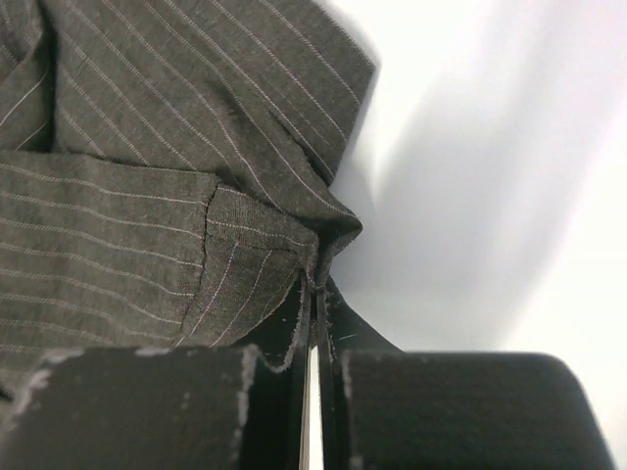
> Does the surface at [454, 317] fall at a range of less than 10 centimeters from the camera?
nope
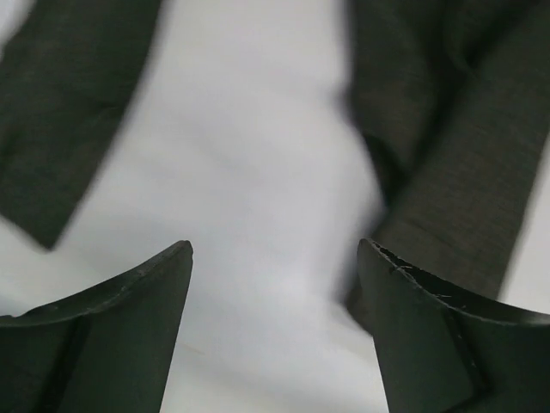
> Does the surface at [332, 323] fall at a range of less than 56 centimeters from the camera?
yep
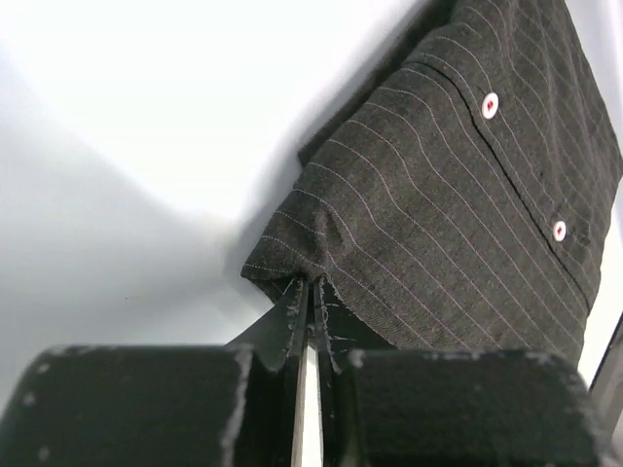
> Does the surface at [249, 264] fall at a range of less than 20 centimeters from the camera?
yep
